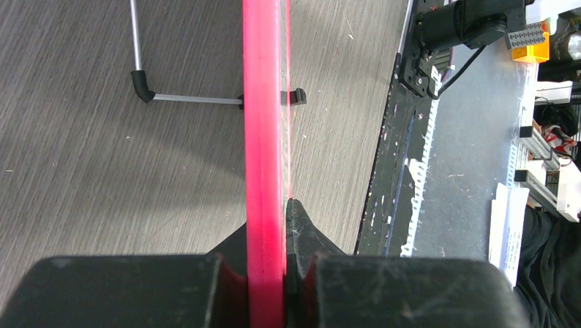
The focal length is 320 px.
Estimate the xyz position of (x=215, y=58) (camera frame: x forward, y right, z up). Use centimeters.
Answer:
(30.2, -7.2, 10.2)

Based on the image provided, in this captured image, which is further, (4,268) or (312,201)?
(312,201)

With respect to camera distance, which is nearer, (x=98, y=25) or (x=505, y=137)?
(x=98, y=25)

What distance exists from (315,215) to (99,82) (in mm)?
257

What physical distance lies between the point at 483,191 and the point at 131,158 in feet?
2.212

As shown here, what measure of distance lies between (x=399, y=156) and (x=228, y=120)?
11.27 inches

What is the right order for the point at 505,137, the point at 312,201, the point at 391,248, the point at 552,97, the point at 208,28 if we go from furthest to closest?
1. the point at 552,97
2. the point at 505,137
3. the point at 391,248
4. the point at 312,201
5. the point at 208,28

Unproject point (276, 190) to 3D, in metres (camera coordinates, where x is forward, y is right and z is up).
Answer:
(0.066, -0.003, -0.005)

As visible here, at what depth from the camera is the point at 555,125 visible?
3468mm

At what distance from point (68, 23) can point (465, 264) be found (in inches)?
11.52

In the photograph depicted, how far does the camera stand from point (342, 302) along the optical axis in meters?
0.032

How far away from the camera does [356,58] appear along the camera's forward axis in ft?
1.405

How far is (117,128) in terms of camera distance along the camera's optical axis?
0.249 metres

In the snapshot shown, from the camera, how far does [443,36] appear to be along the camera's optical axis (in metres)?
0.477

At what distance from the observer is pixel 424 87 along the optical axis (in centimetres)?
51.3

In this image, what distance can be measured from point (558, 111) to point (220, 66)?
14.382 feet

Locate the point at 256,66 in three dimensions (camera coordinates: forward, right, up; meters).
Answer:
(0.067, -0.007, 0.020)

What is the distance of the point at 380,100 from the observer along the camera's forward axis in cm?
45.9

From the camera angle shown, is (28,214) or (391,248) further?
(391,248)

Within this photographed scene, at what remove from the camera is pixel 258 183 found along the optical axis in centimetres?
6.6

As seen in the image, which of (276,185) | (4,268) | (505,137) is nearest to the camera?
(276,185)

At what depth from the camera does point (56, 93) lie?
225mm

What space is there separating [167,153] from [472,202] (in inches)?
23.45
